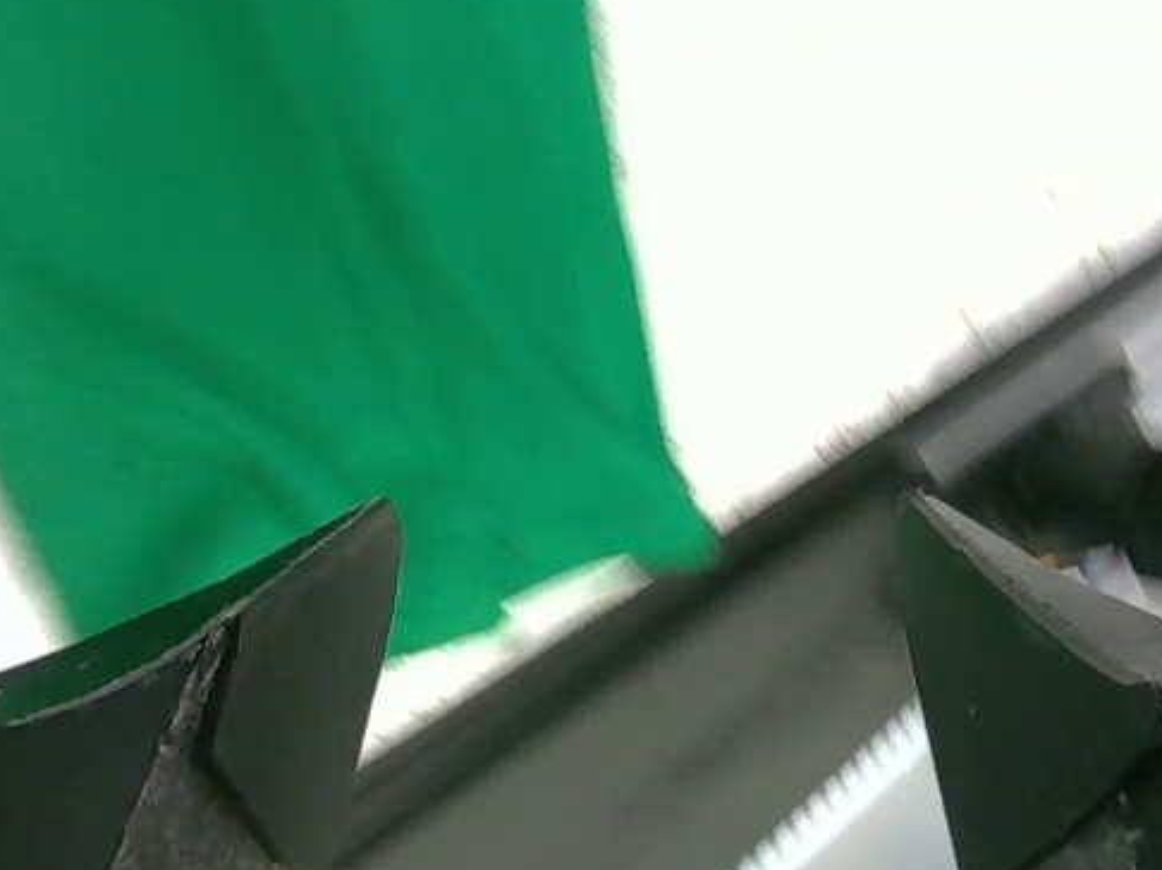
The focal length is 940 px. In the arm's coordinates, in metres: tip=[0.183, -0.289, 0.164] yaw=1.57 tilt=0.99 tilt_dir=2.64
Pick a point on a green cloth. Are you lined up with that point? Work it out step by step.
Green cloth: at (242, 163)
Spot straight below the gripper: (336, 448)
Error right in the image: about -0.025 m
Error up in the image: about 0.079 m
Image right, in the arm's axes = (cos(yaw), sin(yaw)) = (cos(1.57), sin(1.57)) = (0.001, 1.000)
Image up, in the arm's axes = (-sin(yaw), cos(yaw)) = (-1.000, 0.001)
Move = error right * image right + error up * image up = -0.025 * (0.001, 1.000) + 0.079 * (-1.000, 0.001) = (-0.079, -0.025) m
New position = tip + move = (0.183, -0.289) + (-0.079, -0.025) = (0.104, -0.314) m
Distance to move = sqrt((-0.079)^2 + (-0.025)^2) = 0.083 m
Lined up (within 0.02 m)? 0.083 >= 0.02, so no
